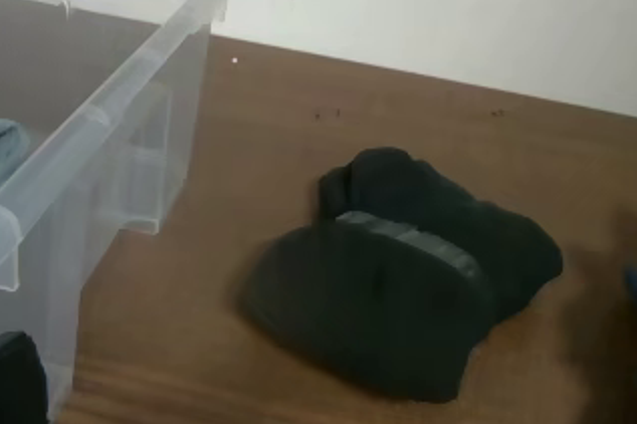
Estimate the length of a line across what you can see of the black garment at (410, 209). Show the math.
True size ≈ 13.9 cm
Edge pixels: (339, 168), (541, 286)
Size in pixels = √((541 - 339)² + (286 - 168)²) = 234 px
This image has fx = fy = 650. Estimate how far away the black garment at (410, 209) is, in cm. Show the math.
Depth = focal length · true size / size in pixels = 650 · 13.9 / 234 = 38.6 cm
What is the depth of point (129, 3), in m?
0.38
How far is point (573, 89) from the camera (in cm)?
64.2
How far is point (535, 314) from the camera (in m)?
0.37
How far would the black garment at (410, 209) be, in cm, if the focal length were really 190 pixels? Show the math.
Depth = focal length · true size / size in pixels = 190 · 13.9 / 234 = 11.3 cm
